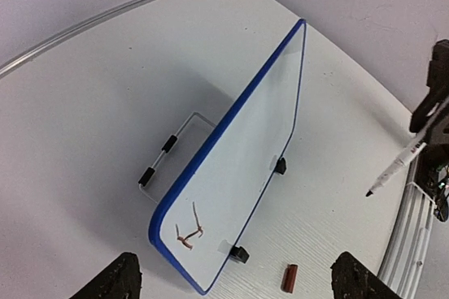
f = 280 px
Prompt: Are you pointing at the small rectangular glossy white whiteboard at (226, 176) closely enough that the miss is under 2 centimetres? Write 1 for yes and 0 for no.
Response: 0

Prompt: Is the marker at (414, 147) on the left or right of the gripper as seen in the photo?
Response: Right.

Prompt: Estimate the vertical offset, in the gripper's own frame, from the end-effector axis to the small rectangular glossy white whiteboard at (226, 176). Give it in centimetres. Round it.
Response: 5 centimetres down.

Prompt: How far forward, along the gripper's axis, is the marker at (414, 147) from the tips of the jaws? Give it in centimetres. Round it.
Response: 8 centimetres.

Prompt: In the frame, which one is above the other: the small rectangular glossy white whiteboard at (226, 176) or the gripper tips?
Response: The small rectangular glossy white whiteboard at (226, 176).

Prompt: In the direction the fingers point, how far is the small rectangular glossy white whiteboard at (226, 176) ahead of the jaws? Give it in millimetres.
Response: 124 millimetres.

